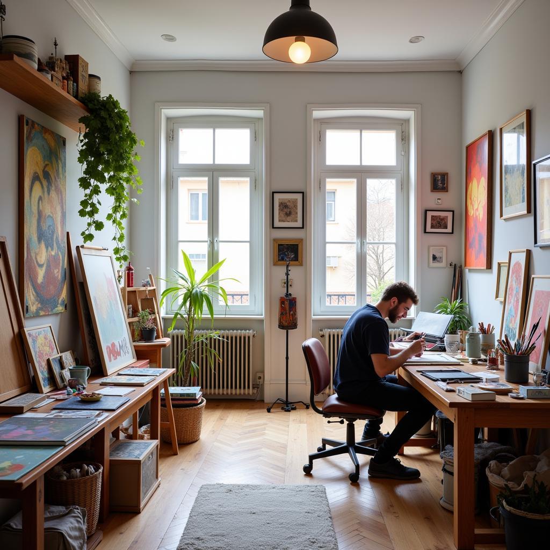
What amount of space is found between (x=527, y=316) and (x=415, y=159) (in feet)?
7.36

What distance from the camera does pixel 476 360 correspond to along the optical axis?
11.8ft

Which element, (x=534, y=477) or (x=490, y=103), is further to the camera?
(x=490, y=103)

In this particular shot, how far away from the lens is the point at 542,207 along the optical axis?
342cm

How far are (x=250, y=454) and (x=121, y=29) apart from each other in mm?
3666

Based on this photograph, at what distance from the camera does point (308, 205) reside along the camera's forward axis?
5.18 metres

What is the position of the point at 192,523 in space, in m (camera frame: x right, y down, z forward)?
(-0.44, 1.31, 2.73)

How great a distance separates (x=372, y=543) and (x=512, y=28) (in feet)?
12.3

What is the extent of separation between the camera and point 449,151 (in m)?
5.20

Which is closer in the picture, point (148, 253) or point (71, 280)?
point (71, 280)

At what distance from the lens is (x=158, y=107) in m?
5.19

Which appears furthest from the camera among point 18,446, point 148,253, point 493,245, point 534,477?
point 148,253

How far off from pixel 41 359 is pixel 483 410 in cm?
241

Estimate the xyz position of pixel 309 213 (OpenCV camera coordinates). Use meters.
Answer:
(0.34, -0.62, 5.18)

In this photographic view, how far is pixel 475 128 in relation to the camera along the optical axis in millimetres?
4777

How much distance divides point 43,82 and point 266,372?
3352 millimetres

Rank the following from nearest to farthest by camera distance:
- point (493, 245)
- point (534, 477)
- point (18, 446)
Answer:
1. point (18, 446)
2. point (534, 477)
3. point (493, 245)

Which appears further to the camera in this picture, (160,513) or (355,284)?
(355,284)

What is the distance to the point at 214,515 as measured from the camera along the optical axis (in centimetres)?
282

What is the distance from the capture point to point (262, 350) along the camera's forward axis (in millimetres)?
5312

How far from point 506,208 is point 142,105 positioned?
3580mm

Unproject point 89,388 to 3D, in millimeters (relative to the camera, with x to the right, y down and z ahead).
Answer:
(-1112, 681, 3092)

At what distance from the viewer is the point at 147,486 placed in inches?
119
